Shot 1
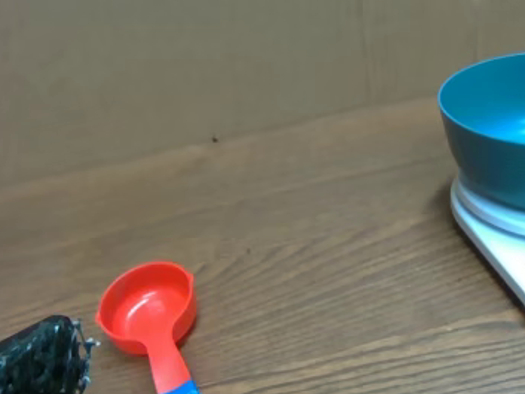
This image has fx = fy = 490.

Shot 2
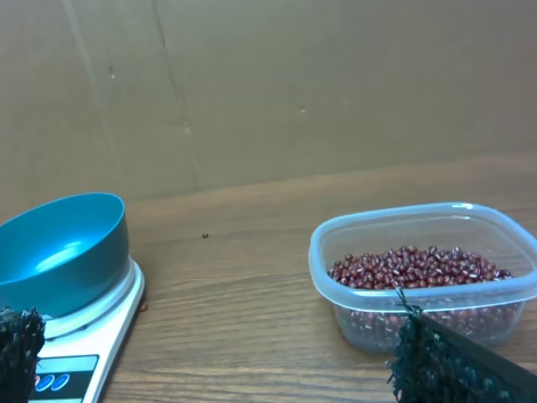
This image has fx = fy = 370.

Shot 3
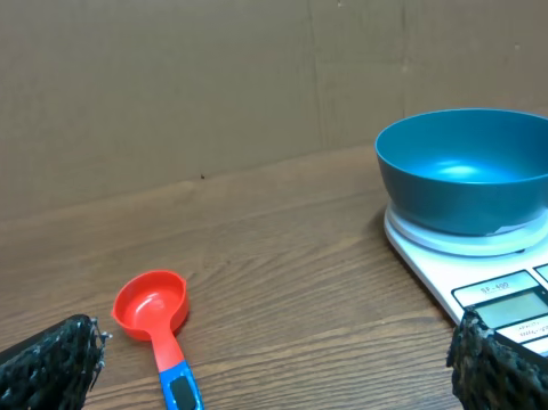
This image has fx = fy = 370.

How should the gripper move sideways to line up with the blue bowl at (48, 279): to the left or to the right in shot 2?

Left

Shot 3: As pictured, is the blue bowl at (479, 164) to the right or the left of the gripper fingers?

Right

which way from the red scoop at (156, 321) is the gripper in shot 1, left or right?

Right

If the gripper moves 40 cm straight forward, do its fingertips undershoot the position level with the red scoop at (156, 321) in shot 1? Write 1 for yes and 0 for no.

0

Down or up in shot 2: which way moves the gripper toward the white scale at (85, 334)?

Down

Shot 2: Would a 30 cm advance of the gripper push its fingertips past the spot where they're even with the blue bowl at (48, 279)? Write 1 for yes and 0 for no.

1

